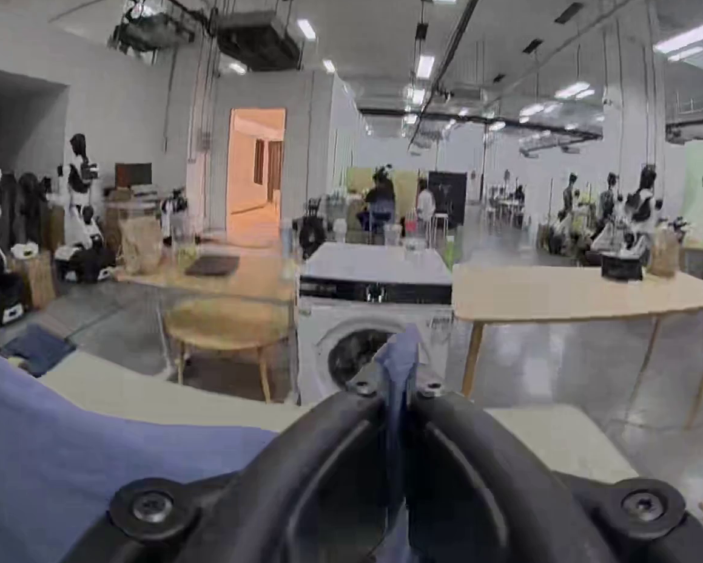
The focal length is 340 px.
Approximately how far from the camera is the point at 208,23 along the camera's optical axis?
4.322 meters

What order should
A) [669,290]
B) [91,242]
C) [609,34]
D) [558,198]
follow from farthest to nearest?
[558,198]
[609,34]
[91,242]
[669,290]

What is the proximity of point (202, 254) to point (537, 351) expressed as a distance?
96.71 inches

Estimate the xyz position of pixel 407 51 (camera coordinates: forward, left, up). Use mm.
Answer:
(7321, -1325, 5794)

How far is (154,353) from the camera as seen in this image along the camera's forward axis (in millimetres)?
2136

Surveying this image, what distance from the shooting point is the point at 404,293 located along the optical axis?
1.257 metres

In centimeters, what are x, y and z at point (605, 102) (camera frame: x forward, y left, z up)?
(461.4, -474.4, 318.8)

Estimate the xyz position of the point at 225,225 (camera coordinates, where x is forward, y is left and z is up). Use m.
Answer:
(6.368, 2.454, 1.010)

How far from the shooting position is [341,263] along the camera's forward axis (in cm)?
146.6

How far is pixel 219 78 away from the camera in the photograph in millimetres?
5539

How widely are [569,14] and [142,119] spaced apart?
8.800 metres

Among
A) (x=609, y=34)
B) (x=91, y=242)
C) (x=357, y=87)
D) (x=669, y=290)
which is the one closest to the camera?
(x=669, y=290)

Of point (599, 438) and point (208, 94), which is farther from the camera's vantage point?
point (208, 94)

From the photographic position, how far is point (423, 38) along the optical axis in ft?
23.007

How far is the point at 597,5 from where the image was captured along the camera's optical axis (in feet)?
13.318

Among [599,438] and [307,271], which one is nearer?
[599,438]

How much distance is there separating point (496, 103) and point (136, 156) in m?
7.892

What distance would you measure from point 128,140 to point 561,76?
925.3 cm

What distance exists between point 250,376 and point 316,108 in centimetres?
514.2

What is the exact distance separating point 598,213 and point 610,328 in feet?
8.442

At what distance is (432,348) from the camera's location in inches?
51.88

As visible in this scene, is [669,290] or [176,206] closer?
[669,290]

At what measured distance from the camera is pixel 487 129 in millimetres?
6832
